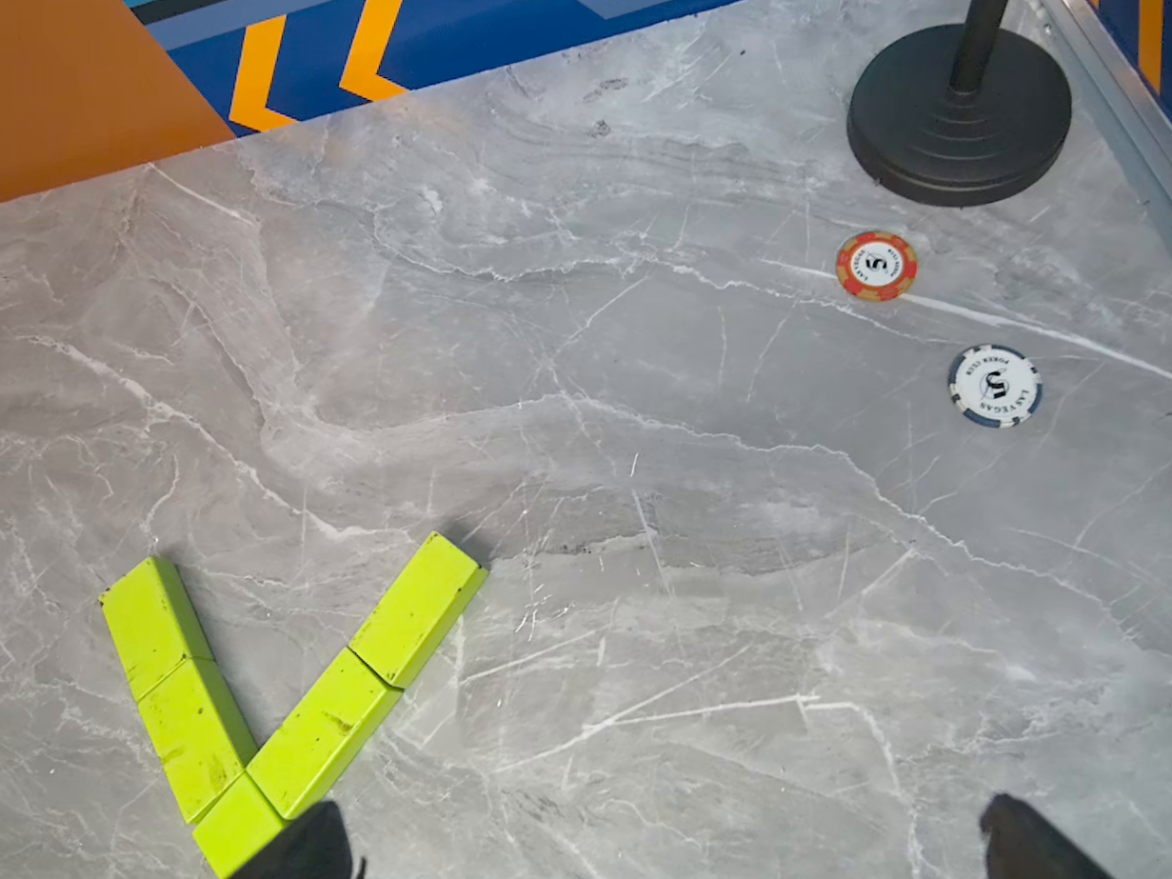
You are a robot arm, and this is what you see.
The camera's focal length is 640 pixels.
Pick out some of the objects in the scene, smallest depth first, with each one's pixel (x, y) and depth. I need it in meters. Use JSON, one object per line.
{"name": "lime green block", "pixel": [296, 768], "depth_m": 0.270}
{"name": "lime green block", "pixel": [200, 736], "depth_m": 0.283}
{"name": "lime green block", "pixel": [413, 617], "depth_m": 0.288}
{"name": "white poker chip", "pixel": [992, 386], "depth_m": 0.299}
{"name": "lime green block", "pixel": [153, 625], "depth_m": 0.307}
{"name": "red poker chip", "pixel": [871, 266], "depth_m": 0.335}

